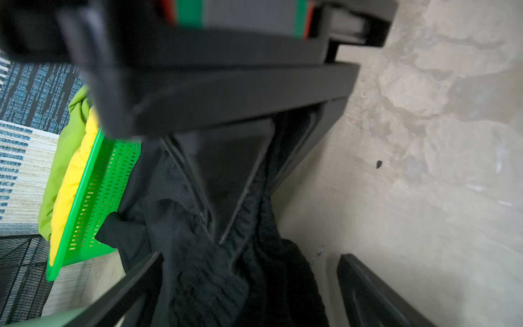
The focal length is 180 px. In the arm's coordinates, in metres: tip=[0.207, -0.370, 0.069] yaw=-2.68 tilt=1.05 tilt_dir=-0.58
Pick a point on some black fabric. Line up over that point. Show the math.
Black fabric: pixel (244, 282)
Spot straight below the gripper: (256, 263)
Error right in the picture: about 0.007 m (measured parallel to the ground, though from here the point appears left of the landing spot)
Error up in the picture: about -0.004 m
Picture right, in the arm's axes = (cos(yaw), sin(yaw)) = (cos(-2.68), sin(-2.68)) = (-0.895, -0.445)
Picture up, in the arm's axes = (-sin(yaw), cos(yaw)) = (0.445, -0.895)
Move = error right * picture right + error up * picture up = 0.007 * (-0.895, -0.445) + (-0.004) * (0.445, -0.895) = (-0.008, 0.000) m
New position = tip + move = (0.207, -0.370) + (-0.008, 0.000) = (0.199, -0.370) m
Length of the move = sqrt((-0.008)^2 + 0.000^2) = 0.008 m
Lined up before the move (within 0.02 m)? 0.008 < 0.02, so yes
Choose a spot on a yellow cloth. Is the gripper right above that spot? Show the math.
Yellow cloth: pixel (66, 195)
Spot straight below the gripper: (256, 263)
Error right in the picture: about -0.349 m
Error up in the picture: about 0.071 m
Picture right, in the arm's axes = (cos(yaw), sin(yaw)) = (cos(-2.68), sin(-2.68)) = (-0.895, -0.445)
Picture up, in the arm's axes = (-sin(yaw), cos(yaw)) = (0.445, -0.895)
Move = error right * picture right + error up * picture up = -0.349 * (-0.895, -0.445) + 0.071 * (0.445, -0.895) = (0.344, 0.092) m
New position = tip + move = (0.207, -0.370) + (0.344, 0.092) = (0.551, -0.278) m
Length of the move = sqrt(0.344^2 + 0.092^2) = 0.356 m
Lined up (within 0.02 m)? 0.356 >= 0.02, so no
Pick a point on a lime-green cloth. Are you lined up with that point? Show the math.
Lime-green cloth: pixel (73, 132)
Spot straight below the gripper: (256, 263)
Error right in the picture: about -0.376 m
Error up in the picture: about 0.182 m
Picture right, in the arm's axes = (cos(yaw), sin(yaw)) = (cos(-2.68), sin(-2.68)) = (-0.895, -0.445)
Picture up, in the arm's axes = (-sin(yaw), cos(yaw)) = (0.445, -0.895)
Move = error right * picture right + error up * picture up = -0.376 * (-0.895, -0.445) + 0.182 * (0.445, -0.895) = (0.418, 0.004) m
New position = tip + move = (0.207, -0.370) + (0.418, 0.004) = (0.625, -0.366) m
Length of the move = sqrt(0.418^2 + 0.004^2) = 0.418 m
Lined up (within 0.02 m)? 0.418 >= 0.02, so no
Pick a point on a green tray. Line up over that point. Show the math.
Green tray: pixel (113, 157)
Spot straight below the gripper: (256, 263)
Error right in the picture: about -0.306 m
Error up in the picture: about 0.132 m
Picture right, in the arm's axes = (cos(yaw), sin(yaw)) = (cos(-2.68), sin(-2.68)) = (-0.895, -0.445)
Picture up, in the arm's axes = (-sin(yaw), cos(yaw)) = (0.445, -0.895)
Move = error right * picture right + error up * picture up = -0.306 * (-0.895, -0.445) + 0.132 * (0.445, -0.895) = (0.333, 0.018) m
New position = tip + move = (0.207, -0.370) + (0.333, 0.018) = (0.540, -0.352) m
Length of the move = sqrt(0.333^2 + 0.018^2) = 0.333 m
Lined up before the move (within 0.02 m)? 0.333 >= 0.02, so no
